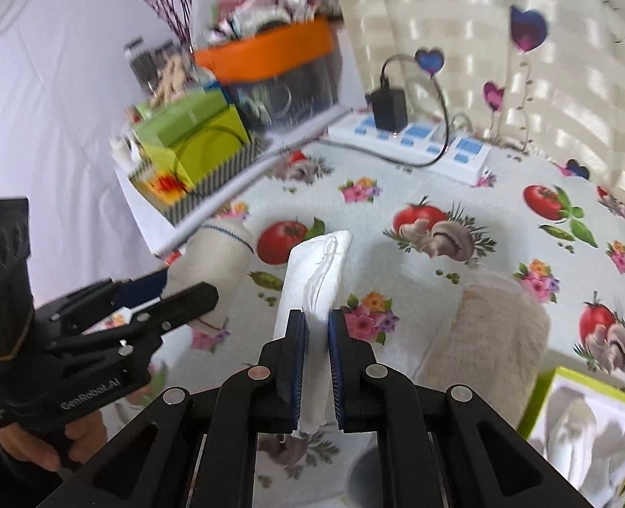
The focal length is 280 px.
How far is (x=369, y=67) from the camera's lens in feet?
1.42

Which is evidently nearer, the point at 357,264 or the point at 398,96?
the point at 357,264

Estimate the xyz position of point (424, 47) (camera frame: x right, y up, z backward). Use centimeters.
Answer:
(17.1, 31.4, -30.6)

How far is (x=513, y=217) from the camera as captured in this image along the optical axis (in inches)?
10.38

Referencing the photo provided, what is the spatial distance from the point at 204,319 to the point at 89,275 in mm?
1187

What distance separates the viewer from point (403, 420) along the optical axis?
0.190ft

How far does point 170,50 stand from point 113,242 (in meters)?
0.80

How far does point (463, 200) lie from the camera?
29.9 cm

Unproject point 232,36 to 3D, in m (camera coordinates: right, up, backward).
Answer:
(-0.137, 0.370, -0.348)

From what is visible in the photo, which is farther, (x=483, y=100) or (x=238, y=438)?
(x=483, y=100)

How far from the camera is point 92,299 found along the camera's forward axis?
0.465 feet

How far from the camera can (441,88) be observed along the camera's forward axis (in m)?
0.35

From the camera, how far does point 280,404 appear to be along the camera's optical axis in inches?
2.78

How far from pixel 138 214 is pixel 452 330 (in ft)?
1.95

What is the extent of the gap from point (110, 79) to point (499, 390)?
3.852 feet

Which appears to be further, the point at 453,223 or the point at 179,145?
the point at 179,145

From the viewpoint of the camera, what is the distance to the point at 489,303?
159 mm

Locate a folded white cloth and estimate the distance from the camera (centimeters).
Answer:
(315, 270), 13.2 centimeters
